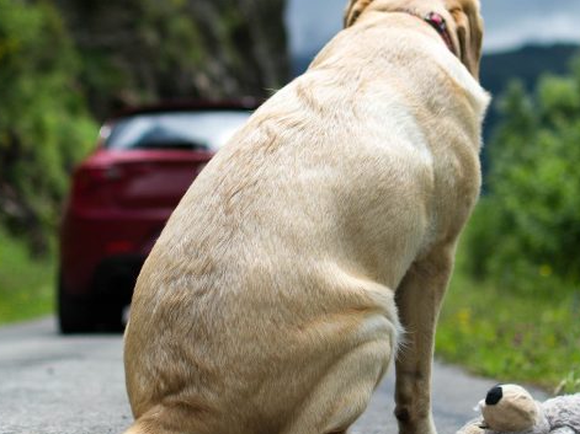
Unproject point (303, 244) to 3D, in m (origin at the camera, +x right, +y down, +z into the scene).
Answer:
(0.04, 0.08, 3.71)

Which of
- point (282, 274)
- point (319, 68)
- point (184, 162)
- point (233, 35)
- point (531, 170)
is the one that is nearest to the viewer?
point (282, 274)

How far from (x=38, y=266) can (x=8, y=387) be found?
15.5 metres

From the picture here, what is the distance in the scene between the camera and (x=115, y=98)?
32173mm

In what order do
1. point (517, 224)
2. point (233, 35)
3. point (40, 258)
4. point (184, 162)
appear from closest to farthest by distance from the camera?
point (184, 162), point (40, 258), point (517, 224), point (233, 35)

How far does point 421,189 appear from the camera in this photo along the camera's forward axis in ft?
13.3

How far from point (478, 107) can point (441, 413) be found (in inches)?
76.0

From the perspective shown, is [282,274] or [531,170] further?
[531,170]

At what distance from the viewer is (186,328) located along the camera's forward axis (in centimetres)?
366

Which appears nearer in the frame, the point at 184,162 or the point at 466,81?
the point at 466,81

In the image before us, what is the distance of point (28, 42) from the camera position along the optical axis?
24.8 meters

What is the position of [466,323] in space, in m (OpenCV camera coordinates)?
(1.66, 1.01, 11.38)

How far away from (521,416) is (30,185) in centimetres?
2039

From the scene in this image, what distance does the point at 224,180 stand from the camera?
3912 mm

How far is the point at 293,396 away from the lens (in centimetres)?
359

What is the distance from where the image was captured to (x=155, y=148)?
10348 mm

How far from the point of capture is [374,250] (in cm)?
389

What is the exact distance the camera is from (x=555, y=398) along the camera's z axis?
453 centimetres

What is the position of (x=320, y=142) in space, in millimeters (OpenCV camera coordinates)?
(100, -244, 3964)

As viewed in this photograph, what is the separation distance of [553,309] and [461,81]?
870 centimetres

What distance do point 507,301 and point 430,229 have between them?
10.9 metres

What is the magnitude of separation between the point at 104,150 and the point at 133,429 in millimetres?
7097

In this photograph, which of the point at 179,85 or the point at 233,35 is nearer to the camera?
the point at 179,85
